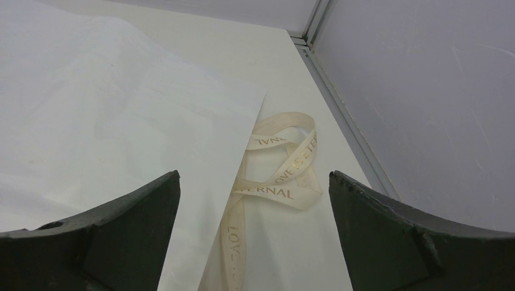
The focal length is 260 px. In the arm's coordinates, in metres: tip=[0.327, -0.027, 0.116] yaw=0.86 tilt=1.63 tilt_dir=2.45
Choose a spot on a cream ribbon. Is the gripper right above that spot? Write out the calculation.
Cream ribbon: at (299, 196)
Going straight down, the gripper lands at: (223, 245)
Offset right in the picture ≈ 0.073 m
Offset up in the picture ≈ 0.056 m
Picture right, in the arm's axes = (cos(yaw), sin(yaw)) = (cos(0.86), sin(0.86)) = (0.652, 0.758)
Picture up, in the arm's axes = (-sin(yaw), cos(yaw)) = (-0.758, 0.652)
Move = offset right · picture right + offset up · picture up = 0.073 · (0.652, 0.758) + 0.056 · (-0.758, 0.652) = (0.005, 0.092) m
New position = tip + move = (0.327, -0.027) + (0.005, 0.092) = (0.332, 0.065) m
Length of the move = √(0.005² + 0.092²) = 0.092 m
Lined up (within 0.02 m)? 0.092 ≥ 0.02, so no
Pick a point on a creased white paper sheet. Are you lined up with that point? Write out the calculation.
Creased white paper sheet: at (118, 114)
Going straight down, the gripper lands at: (223, 245)
Offset right in the picture ≈ -0.123 m
Offset up in the picture ≈ 0.121 m
Picture right, in the arm's axes = (cos(yaw), sin(yaw)) = (cos(0.86), sin(0.86)) = (0.652, 0.758)
Picture up, in the arm's axes = (-sin(yaw), cos(yaw)) = (-0.758, 0.652)
Move = offset right · picture right + offset up · picture up = -0.123 · (0.652, 0.758) + 0.121 · (-0.758, 0.652) = (-0.172, -0.014) m
New position = tip + move = (0.327, -0.027) + (-0.172, -0.014) = (0.155, -0.041) m
Length of the move = √((-0.172)² + (-0.014)²) = 0.173 m
Lined up (within 0.02 m)? 0.173 ≥ 0.02, so no
